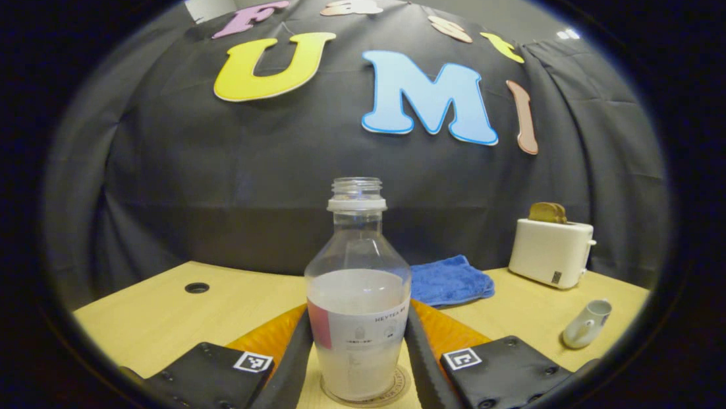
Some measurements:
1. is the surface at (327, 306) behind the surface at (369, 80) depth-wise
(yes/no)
no
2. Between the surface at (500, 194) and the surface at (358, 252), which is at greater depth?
That's the surface at (500, 194).
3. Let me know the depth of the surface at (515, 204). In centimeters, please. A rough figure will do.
It's 47 centimetres away.
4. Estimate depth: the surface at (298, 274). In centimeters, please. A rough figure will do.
The depth is 44 centimetres.
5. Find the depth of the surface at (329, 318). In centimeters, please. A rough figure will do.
Close to 9 centimetres.
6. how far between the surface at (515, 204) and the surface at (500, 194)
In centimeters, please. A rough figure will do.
Best guess: 6 centimetres.
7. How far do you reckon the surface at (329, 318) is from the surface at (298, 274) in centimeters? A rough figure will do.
I'd say 38 centimetres.
